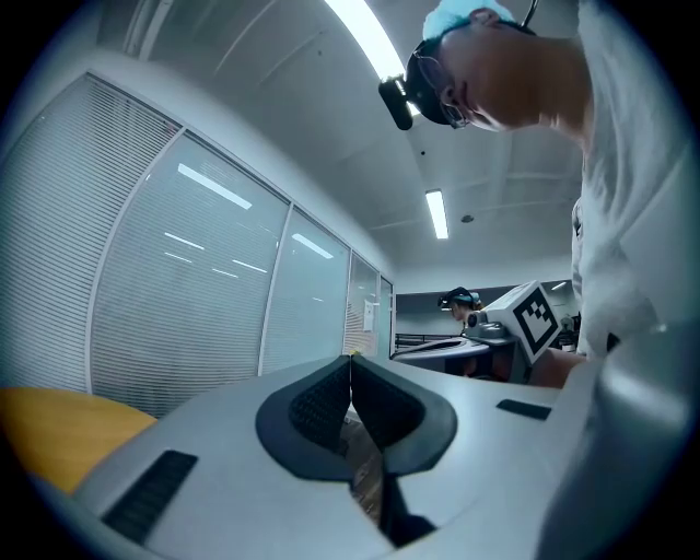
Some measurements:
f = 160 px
deeper of pixel 323,230 and pixel 503,267 - Pixel 503,267
range to pixel 258,235 - 3.9 ft
farther item, pixel 305,240 vs pixel 275,356 - Pixel 305,240
d(pixel 503,267, pixel 275,356) - 15.0 ft
pixel 440,162 observed depth - 7.2 ft
